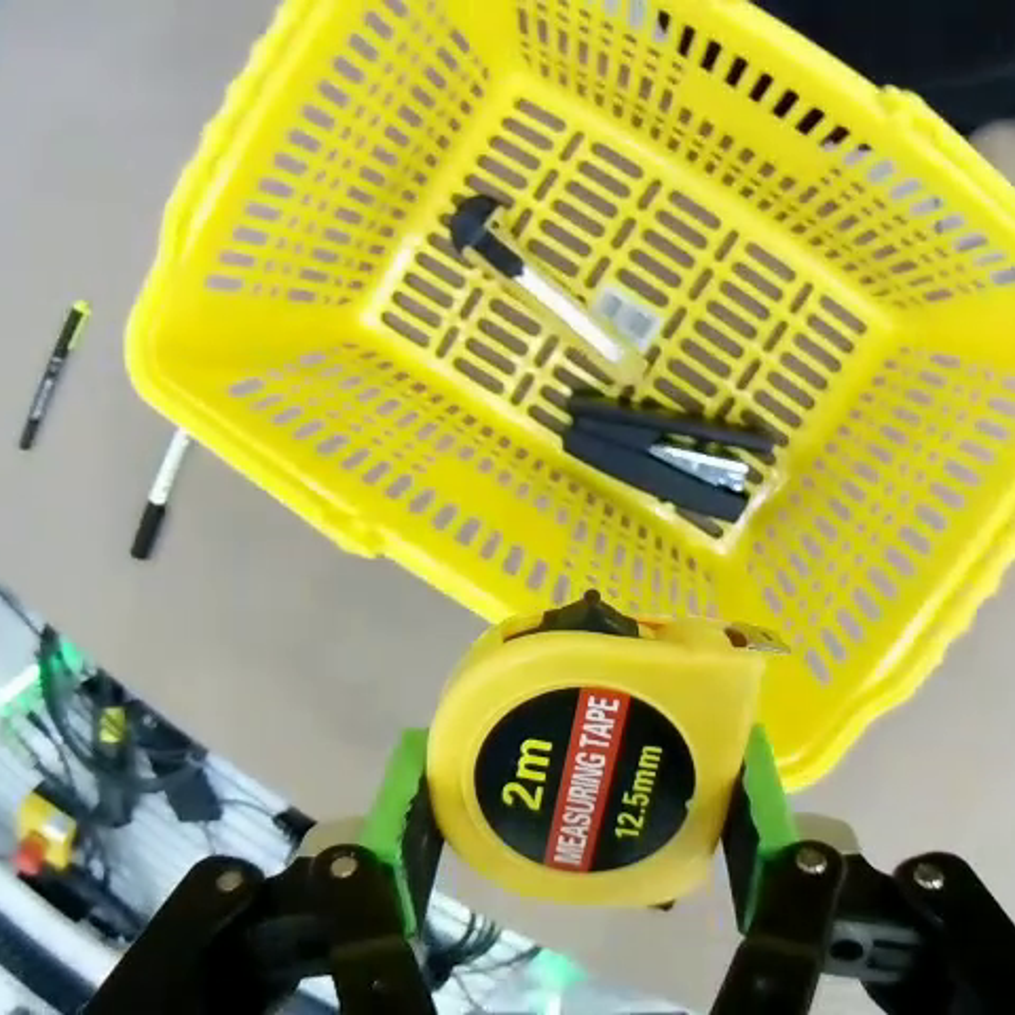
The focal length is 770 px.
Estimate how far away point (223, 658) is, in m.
0.53
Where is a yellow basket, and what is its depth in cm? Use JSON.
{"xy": [851, 294], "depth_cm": 42.4}
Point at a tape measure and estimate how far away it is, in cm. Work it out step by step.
Pixel: (593, 728)
Endpoints: (444, 695), (730, 792)
Apparent size = sqrt((730 - 444)^2 + (792 - 695)^2) = 302 px
Real size ≈ 5.0 cm
Depth = focal length * real size / apparent size = 770 * 5.0 / 302 = 12.7 cm
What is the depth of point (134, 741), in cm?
70.7
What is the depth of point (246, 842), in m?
0.75
